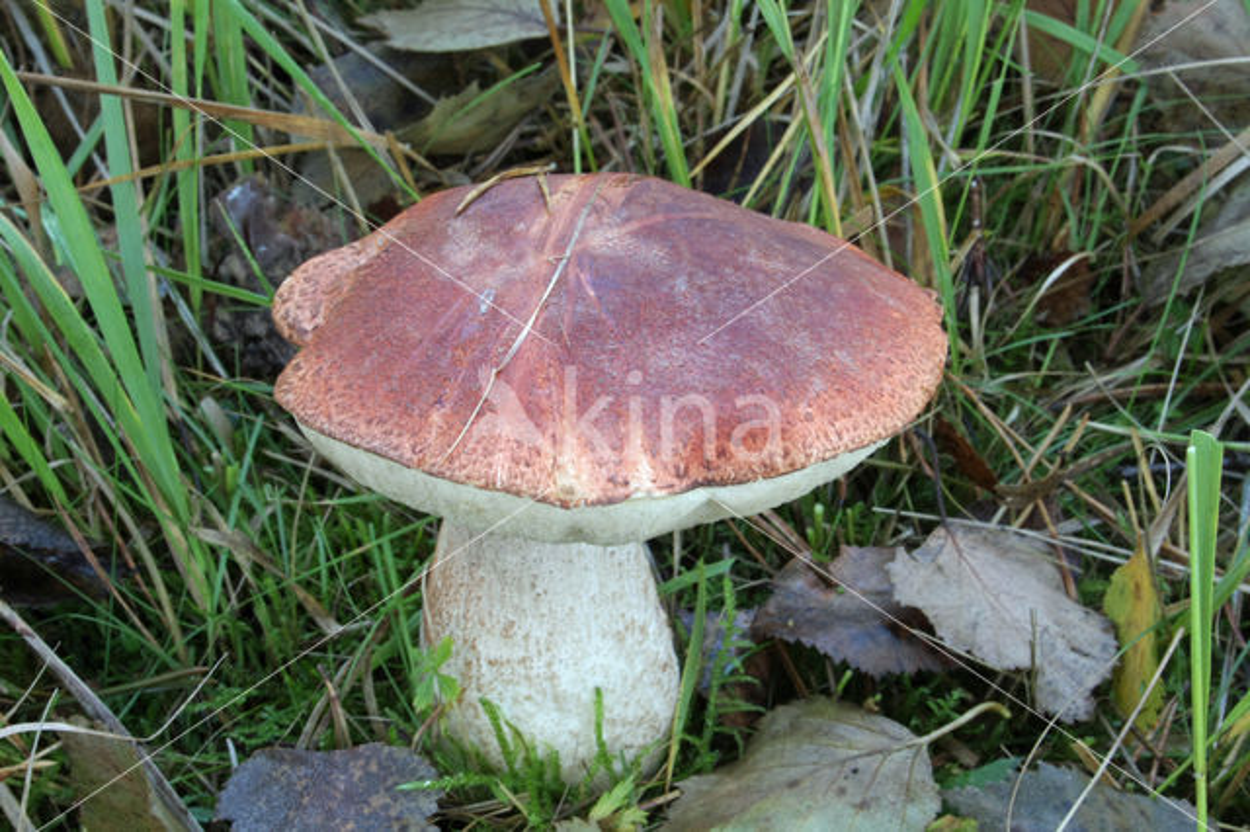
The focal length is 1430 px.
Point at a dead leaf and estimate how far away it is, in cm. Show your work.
Position in the image: (434, 135)
Endpoints: (297, 194), (559, 83)
Size in the image = sqrt((559 - 297)^2 + (194 - 83)^2) = 285 px
Real size ≈ 8.1 cm
Depth = focal length * real size / size in the image = 1430 * 8.1 / 285 = 40.6 cm
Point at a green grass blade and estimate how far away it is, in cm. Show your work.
Position in the image: (1202, 598)
Endpoints: (1198, 825), (1206, 434)
Size in the image = sqrt((1206 - 1198)^2 + (825 - 434)^2) = 391 px
Real size ≈ 6.8 cm
Depth = focal length * real size / size in the image = 1430 * 6.8 / 391 = 24.9 cm
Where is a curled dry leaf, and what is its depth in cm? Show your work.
Position in the image: (1008, 612)
Endpoints: (920, 547), (1100, 680)
Size in the image = sqrt((1100 - 920)^2 + (680 - 547)^2) = 224 px
Real size ≈ 5.2 cm
Depth = focal length * real size / size in the image = 1430 * 5.2 / 224 = 33.2 cm
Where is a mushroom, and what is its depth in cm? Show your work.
Position in the image: (590, 415)
Endpoints: (420, 508), (883, 268)
Size in the image = sqrt((883 - 420)^2 + (508 - 268)^2) = 522 px
Real size ≈ 10.0 cm
Depth = focal length * real size / size in the image = 1430 * 10.0 / 522 = 27.4 cm
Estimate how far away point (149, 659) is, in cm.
34.2
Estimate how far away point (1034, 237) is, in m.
0.415
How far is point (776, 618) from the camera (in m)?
0.343
